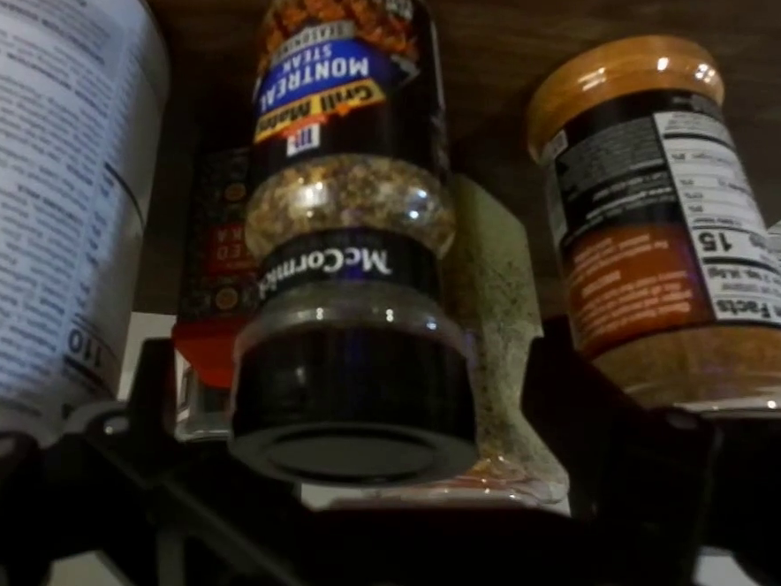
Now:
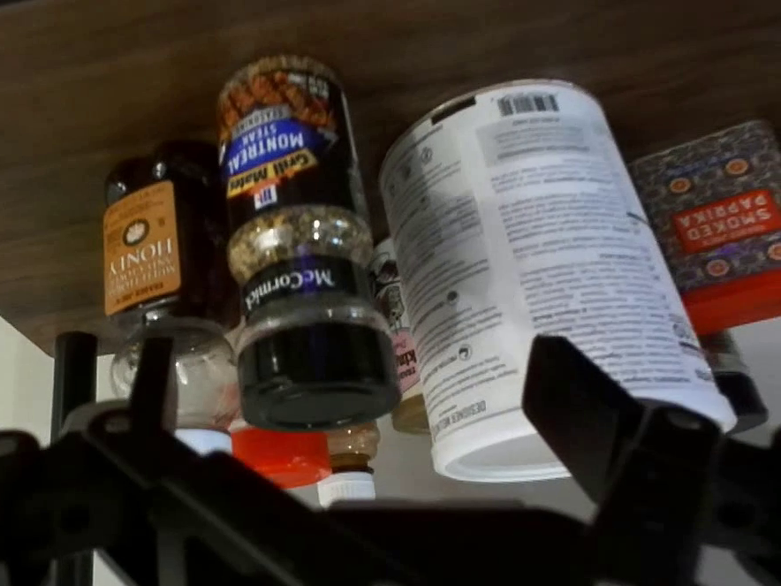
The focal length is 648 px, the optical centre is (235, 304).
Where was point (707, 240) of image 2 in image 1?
[231, 263]
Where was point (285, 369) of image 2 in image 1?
moved
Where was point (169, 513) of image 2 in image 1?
on the gripper
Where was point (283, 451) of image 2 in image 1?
out of view
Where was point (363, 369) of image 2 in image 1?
moved
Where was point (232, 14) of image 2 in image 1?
out of view
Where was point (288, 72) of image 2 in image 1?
out of view
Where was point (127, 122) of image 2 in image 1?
out of view
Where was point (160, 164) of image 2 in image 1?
out of view
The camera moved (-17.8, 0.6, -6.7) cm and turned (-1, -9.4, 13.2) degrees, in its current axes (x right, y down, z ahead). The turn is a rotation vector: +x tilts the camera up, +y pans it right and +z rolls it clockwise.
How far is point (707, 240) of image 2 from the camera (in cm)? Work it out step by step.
Same point in image 1: (231, 263)
Lens distortion: small
Without the rotation = (231, 263) rotated by (1, 9.4, -13.2) degrees = (327, 241)
Disparity in x = 327 − 707 = -380 px
Pixels from centre = 327 − 235 = 92 px
Depth = (focal length × move right − pixels from centre × move ahead) / disparity = (648 × (-17.8) − 92 × (-6.7)) / (-380) = (-11534.4 − (-616.4)) / (-380) = -10918 / (-380) = 28.7 cm
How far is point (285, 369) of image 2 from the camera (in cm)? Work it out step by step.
Same point in image 1: it moved, so can't triangulate
Depth ≈ 19.7 cm
